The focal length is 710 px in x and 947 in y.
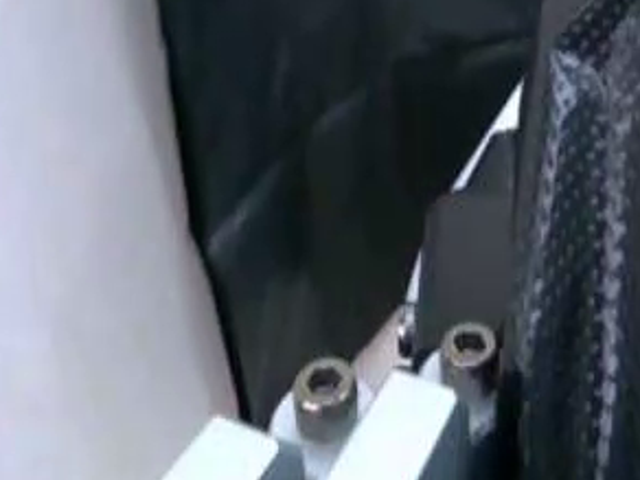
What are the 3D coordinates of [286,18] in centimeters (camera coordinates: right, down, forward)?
(-1.6, -8.5, 37.1)

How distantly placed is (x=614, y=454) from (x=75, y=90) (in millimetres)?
306

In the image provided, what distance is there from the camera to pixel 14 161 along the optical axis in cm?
33.5

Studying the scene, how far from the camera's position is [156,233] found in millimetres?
375

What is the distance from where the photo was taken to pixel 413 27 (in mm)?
421

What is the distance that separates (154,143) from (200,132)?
0.057 meters

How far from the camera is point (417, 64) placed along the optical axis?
1.412ft

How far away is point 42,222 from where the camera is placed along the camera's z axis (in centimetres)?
34.5

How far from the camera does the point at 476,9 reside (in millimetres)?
416

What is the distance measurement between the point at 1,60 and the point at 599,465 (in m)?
0.304

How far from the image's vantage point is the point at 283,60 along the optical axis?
373 millimetres

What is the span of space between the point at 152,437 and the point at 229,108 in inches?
5.49

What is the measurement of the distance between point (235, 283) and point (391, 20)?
157mm

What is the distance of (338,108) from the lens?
40.8 cm

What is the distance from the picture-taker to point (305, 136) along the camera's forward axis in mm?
393

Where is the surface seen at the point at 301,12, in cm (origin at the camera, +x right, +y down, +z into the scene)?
(-0.8, -9.0, 37.8)

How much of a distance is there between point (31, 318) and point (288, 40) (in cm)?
15.2

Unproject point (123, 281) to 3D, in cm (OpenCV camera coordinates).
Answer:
(-9.1, 1.4, 37.0)
